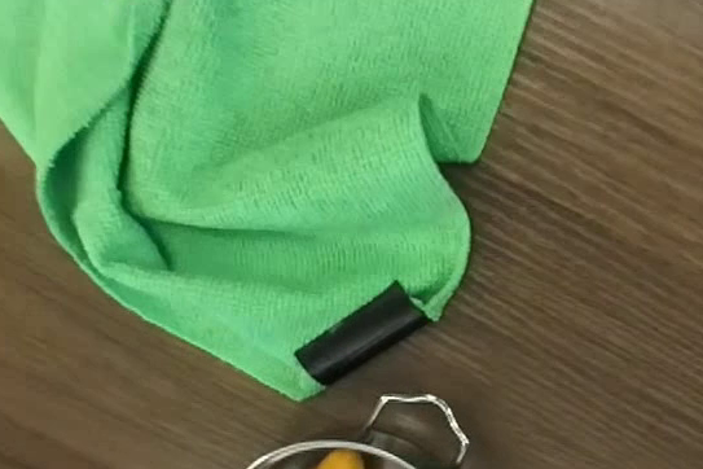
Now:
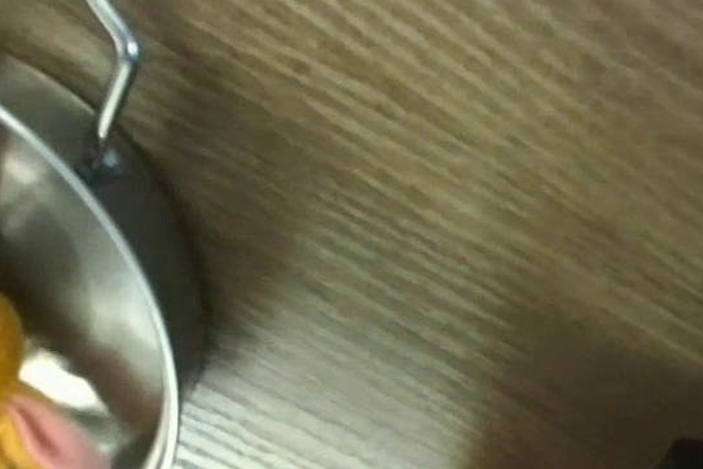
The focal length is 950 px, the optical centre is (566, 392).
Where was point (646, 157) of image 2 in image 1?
[679, 462]
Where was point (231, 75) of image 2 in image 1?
[492, 439]
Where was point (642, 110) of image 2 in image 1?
[675, 442]
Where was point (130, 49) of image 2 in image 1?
[452, 433]
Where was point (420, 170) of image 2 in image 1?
out of view
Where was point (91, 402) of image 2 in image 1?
out of view
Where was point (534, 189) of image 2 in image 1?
out of view
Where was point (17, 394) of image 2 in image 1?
out of view
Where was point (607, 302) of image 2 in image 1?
out of view
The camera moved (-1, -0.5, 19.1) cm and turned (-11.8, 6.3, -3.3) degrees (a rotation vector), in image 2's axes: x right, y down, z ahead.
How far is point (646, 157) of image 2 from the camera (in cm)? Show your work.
Same point in image 1: (679, 462)
Lens distortion: small
With the camera's turn undone = (679, 462) rotated by (11.8, -6.3, 3.3) degrees = (575, 269)
Disparity in y = 269 - 157 = 112 px
Pixels from centre = 269 - 392 = -123 px
Depth = (focal length * move down - pixels from centre * move ahead) / disparity = (950 * (-0.5) - (-123) * 19.1) / 112 = (-475 - (-2349.3)) / 112 = 1874.3 / 112 = 16.7 cm
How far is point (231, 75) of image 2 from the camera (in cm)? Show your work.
Same point in image 1: (492, 439)
Lens distortion: small
With the camera's turn undone = (492, 439) rotated by (11.8, -6.3, 3.3) degrees = (387, 234)
Disparity in y = 234 - 75 = 159 px
Pixels from centre = 234 - 392 = -158 px
Depth = (focal length * move down - pixels from centre * move ahead) / disparity = (950 * (-0.5) - (-158) * 19.1) / 159 = (-475 - (-3017.8)) / 159 = 2542.8 / 159 = 16.0 cm
